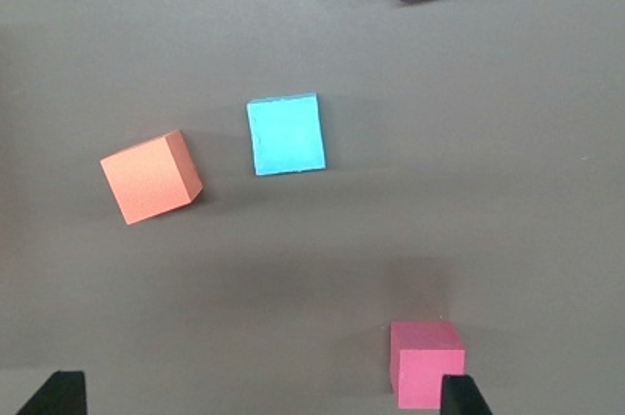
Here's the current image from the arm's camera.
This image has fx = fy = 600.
- Which edge of the photo, right or left, is the orange cube @ 152,177 farther from?
= right
- If a scanner bar swept this photo starting at its right side, which would it pass over later, the orange cube @ 152,177 or the grainy sky-blue foam cube @ 287,138?
= the orange cube
